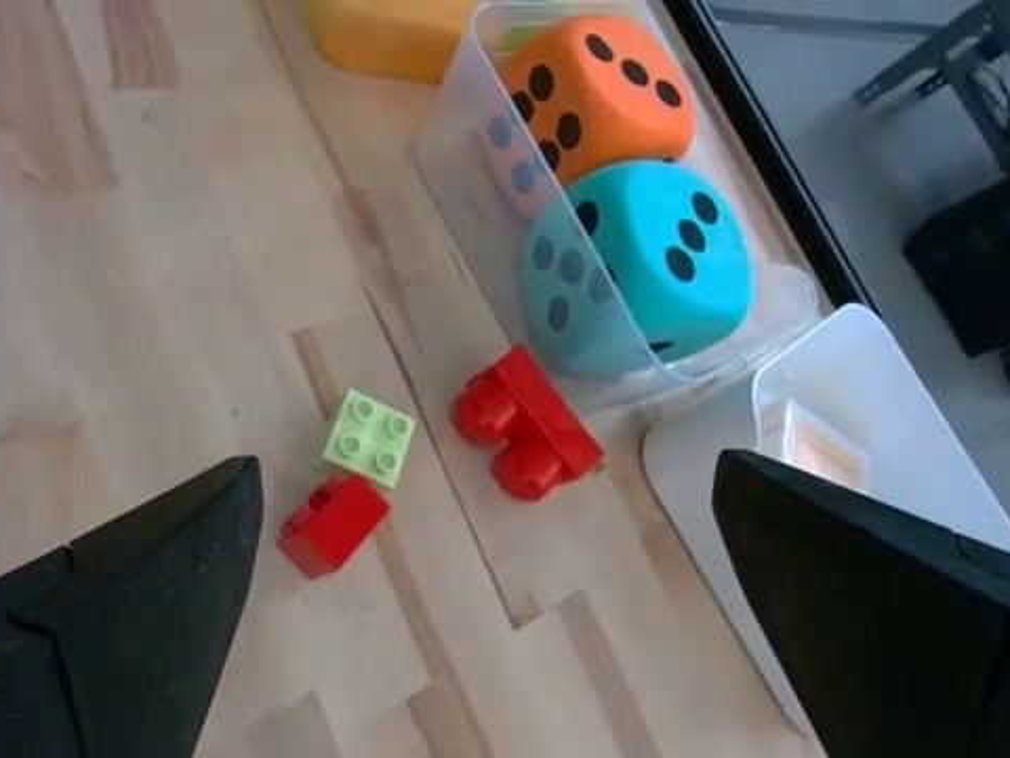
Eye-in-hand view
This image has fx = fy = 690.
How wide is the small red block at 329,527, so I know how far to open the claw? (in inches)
Something like 0.9 in.

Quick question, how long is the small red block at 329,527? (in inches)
I'd say 1.6 in.

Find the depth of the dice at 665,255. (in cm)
That's 29.6 cm.

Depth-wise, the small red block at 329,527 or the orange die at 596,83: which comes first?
Pretty sure it's the small red block.

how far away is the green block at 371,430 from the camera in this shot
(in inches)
It's 10.9 in away.

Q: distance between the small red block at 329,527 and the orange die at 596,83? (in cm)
Around 23.4 cm.

